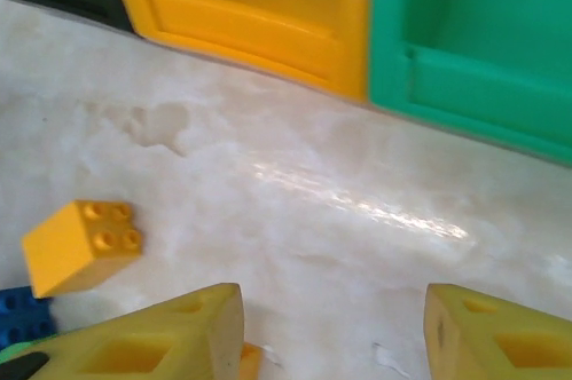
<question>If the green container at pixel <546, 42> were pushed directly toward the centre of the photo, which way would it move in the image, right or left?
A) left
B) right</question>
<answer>A)</answer>
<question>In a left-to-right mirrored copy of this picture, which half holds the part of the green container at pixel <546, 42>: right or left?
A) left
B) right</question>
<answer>A)</answer>
